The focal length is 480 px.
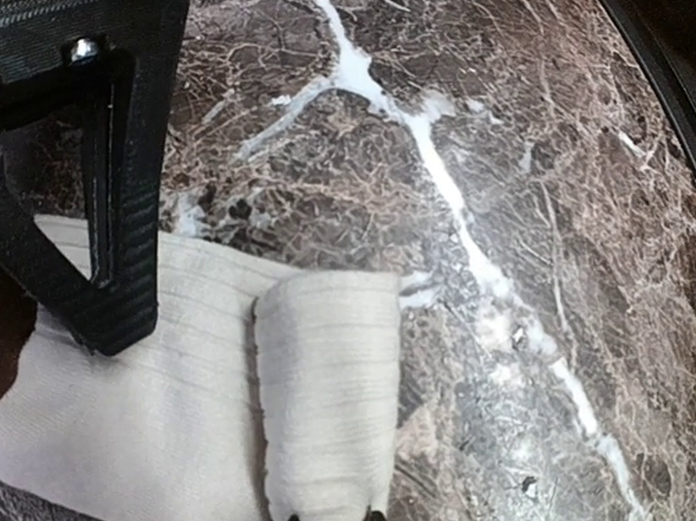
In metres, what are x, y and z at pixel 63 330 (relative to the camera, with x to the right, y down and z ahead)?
(-0.073, 0.017, 0.106)

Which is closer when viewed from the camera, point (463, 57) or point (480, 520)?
point (480, 520)

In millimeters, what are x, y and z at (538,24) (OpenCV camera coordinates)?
(69, -86, 149)

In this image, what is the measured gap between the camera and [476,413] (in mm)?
113

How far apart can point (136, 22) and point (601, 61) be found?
152mm

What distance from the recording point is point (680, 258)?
12.9cm

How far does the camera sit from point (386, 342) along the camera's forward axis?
0.094m

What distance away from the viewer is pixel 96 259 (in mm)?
99

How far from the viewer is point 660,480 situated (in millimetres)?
110

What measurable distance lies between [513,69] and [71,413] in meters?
0.164

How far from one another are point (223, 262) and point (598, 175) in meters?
0.114

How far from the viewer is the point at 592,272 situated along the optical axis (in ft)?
0.411

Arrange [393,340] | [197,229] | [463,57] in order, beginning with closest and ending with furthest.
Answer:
[393,340] < [197,229] < [463,57]

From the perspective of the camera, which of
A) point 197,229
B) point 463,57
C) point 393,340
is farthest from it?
point 463,57

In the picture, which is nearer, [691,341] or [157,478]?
[157,478]

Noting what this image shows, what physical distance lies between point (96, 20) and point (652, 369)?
0.162 m

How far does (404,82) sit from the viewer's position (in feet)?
0.449

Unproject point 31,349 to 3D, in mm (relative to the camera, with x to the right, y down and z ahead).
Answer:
(-82, 23, 103)

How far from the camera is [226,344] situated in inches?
4.29

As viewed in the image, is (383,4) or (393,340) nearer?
(393,340)

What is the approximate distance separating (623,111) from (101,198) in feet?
0.534

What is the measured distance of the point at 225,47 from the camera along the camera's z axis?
0.137 m
